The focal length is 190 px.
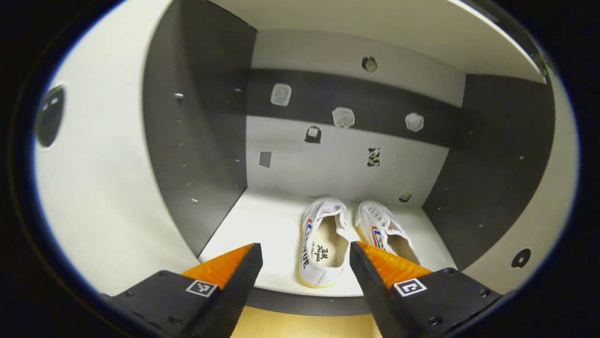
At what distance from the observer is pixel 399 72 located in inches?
11.01

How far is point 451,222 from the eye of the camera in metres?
0.285

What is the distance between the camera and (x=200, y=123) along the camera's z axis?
21.3 cm

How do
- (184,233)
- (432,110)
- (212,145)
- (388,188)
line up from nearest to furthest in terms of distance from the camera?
(184,233)
(212,145)
(432,110)
(388,188)

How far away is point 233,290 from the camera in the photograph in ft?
0.248

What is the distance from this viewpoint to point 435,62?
0.244 m

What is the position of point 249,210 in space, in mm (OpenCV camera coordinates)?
(-113, 104, 384)

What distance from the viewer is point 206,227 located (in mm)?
271

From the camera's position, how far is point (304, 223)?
32.9 centimetres

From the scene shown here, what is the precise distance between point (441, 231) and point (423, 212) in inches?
4.03

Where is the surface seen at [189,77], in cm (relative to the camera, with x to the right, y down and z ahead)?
(-13.1, -11.8, 15.8)

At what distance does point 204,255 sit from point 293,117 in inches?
13.71

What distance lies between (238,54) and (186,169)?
23.5 cm

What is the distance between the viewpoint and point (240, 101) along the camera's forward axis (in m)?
0.323

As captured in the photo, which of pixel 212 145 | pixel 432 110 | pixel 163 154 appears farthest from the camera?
pixel 432 110

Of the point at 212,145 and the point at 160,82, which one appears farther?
the point at 212,145

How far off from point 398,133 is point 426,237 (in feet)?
0.929

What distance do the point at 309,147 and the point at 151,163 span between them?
1.026ft

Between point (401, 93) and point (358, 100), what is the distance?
9.7 cm

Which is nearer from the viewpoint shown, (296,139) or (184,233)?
(184,233)

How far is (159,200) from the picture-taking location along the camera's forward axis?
13.7 cm

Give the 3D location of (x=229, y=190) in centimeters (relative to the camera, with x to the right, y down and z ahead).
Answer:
(-14.6, 5.1, 35.7)
